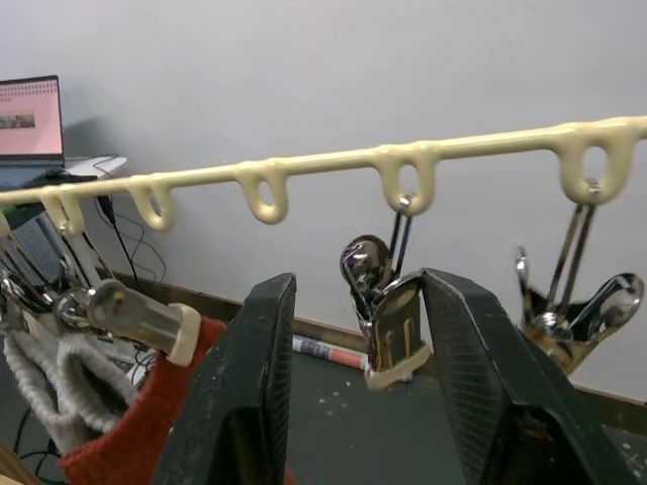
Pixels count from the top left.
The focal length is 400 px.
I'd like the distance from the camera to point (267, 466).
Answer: 6.4 cm
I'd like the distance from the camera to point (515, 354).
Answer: 6.5 cm
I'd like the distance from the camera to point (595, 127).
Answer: 9.4 cm
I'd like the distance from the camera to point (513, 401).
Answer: 5.9 cm
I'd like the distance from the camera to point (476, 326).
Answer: 7.1 cm
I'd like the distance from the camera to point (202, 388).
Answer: 6.3 cm
